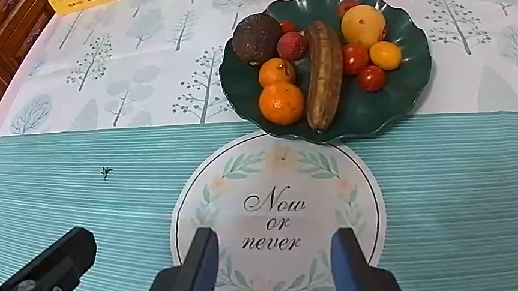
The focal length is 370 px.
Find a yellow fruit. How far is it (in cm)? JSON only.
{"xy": [364, 26], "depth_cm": 39.0}
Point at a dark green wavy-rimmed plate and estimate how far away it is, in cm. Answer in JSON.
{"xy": [364, 112], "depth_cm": 37.3}
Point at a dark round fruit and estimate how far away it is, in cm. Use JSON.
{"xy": [257, 33], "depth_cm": 39.7}
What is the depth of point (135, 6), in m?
0.610
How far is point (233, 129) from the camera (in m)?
0.404
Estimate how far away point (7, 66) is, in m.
1.184
